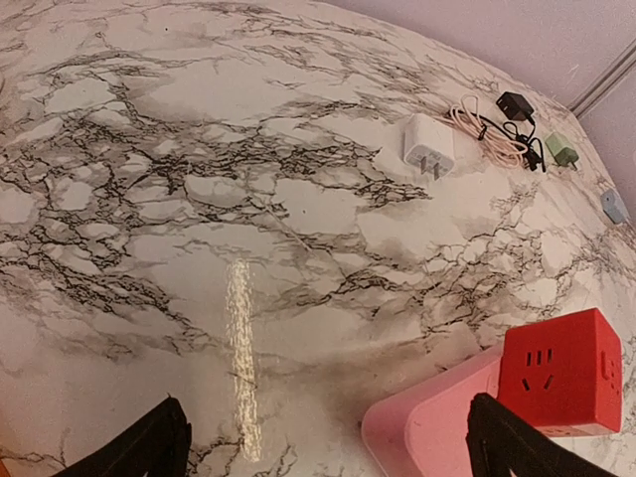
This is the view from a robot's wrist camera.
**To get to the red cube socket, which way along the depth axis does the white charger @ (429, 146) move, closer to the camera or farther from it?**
closer

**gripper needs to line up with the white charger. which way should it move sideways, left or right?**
right

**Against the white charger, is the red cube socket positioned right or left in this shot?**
right

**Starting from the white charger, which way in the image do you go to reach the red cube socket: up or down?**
down

